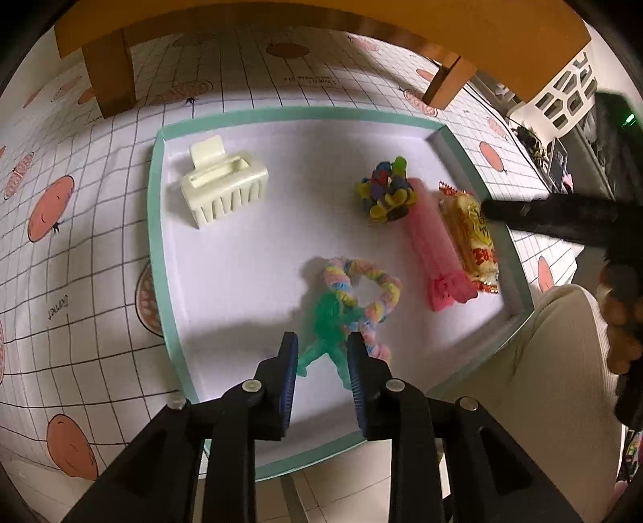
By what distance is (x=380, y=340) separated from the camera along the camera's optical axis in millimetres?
157

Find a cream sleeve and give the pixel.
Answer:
(559, 370)

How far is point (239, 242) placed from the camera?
0.150 m

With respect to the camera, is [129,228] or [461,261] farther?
[461,261]

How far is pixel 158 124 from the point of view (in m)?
0.156

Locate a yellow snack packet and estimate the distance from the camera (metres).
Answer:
(474, 237), 0.176 metres

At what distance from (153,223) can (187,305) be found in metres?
0.053

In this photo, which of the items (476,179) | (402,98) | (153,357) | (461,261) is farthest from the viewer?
(402,98)

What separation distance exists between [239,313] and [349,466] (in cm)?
12.6

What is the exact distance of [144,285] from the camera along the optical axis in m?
0.128

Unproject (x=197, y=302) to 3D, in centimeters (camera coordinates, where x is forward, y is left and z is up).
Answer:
(13.4, 7.2, -1.5)

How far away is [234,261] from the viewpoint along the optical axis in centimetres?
14.6

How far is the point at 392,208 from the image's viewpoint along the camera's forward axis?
0.515 ft

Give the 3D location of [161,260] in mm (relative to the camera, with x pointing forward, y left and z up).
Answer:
(117, 88, 9)

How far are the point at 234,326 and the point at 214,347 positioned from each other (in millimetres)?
18

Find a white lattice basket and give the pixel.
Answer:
(569, 93)

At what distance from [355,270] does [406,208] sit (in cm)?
5.8

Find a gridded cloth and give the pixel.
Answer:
[80, 250]

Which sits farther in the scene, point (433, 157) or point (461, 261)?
point (433, 157)

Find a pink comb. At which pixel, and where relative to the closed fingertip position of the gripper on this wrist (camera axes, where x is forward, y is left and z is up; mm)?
(434, 250), offset (35, -83, 54)

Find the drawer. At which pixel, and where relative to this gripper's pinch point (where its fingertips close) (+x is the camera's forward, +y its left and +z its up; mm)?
(158, 209), offset (-7, 98, 76)

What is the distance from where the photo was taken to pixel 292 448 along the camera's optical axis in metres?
0.121

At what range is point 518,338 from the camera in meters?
0.203
